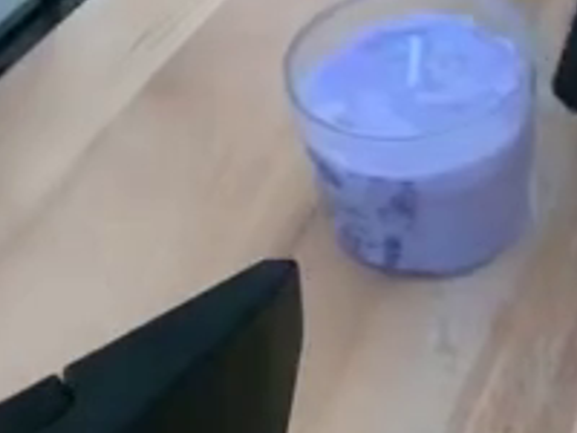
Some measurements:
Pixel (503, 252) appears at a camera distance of 7.9 inches.
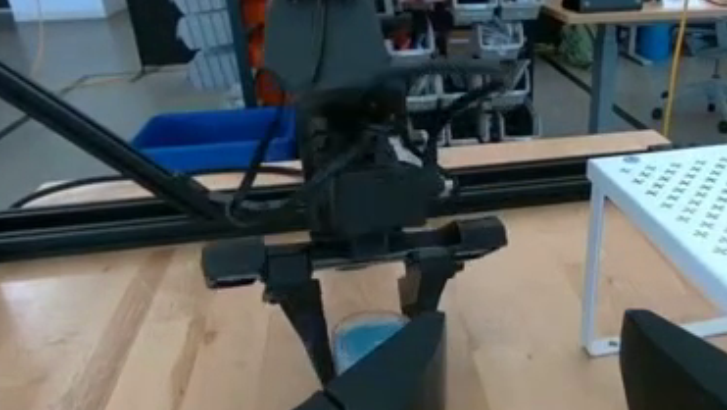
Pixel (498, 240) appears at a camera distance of 15.2 inches.
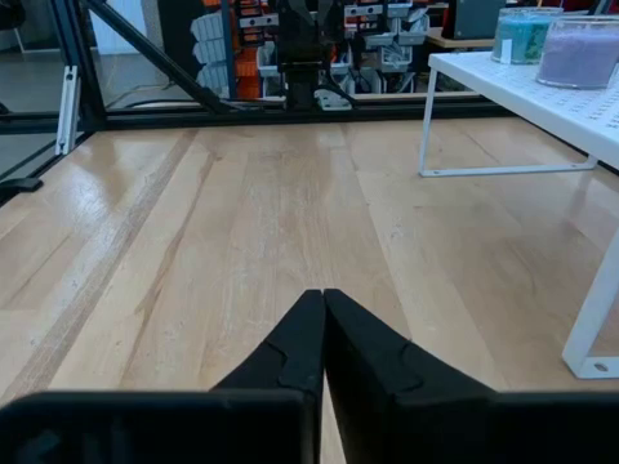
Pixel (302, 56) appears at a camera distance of 25.9 inches.
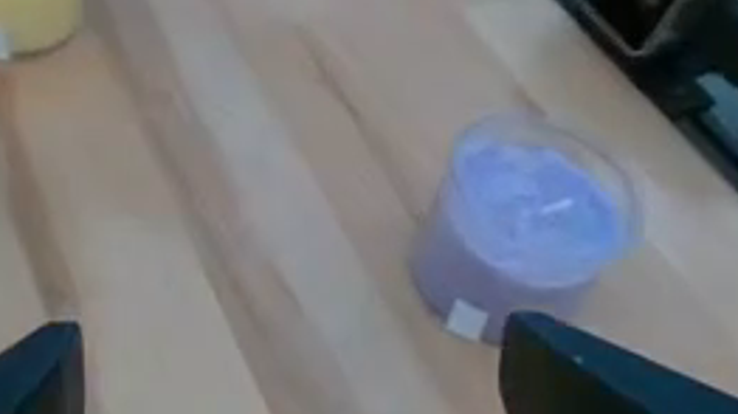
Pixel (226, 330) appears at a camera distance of 9.9 inches.
